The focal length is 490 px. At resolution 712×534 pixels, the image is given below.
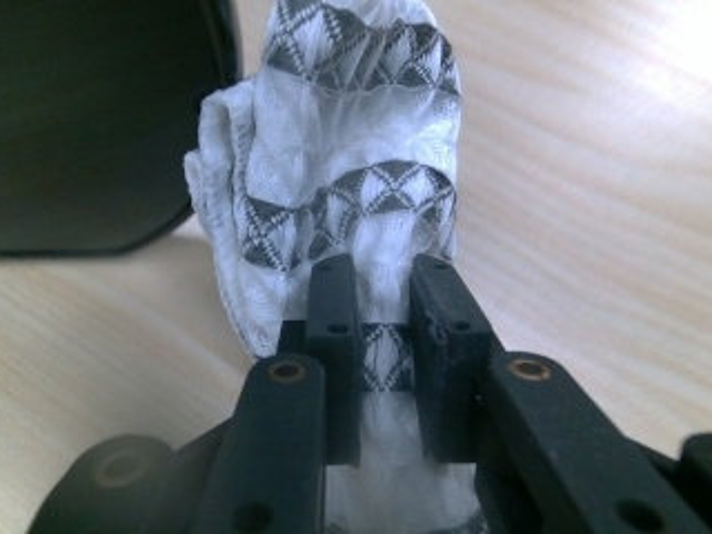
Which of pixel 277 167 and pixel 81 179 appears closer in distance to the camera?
pixel 277 167

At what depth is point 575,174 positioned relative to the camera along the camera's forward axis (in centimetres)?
16.4

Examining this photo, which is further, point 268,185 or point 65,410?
point 65,410

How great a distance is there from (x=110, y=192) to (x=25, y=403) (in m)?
0.065

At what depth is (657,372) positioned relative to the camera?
0.483 ft

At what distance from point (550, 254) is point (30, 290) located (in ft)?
0.525

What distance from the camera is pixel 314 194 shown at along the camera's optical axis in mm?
98

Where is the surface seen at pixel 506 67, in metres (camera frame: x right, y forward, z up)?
(0.053, 0.173, 0.071)

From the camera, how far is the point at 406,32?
92mm

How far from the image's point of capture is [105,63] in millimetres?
94

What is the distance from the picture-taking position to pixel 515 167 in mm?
163

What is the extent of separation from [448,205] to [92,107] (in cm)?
8.0

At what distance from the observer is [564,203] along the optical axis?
0.527ft

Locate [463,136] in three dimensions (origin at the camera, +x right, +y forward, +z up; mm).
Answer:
(36, 165, 44)

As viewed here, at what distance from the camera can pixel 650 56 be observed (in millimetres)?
179

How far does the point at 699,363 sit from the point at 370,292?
0.117 meters

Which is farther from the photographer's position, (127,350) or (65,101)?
(127,350)

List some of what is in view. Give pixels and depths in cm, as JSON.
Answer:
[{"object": "bunched white cloth", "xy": [343, 201], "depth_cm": 9.8}]
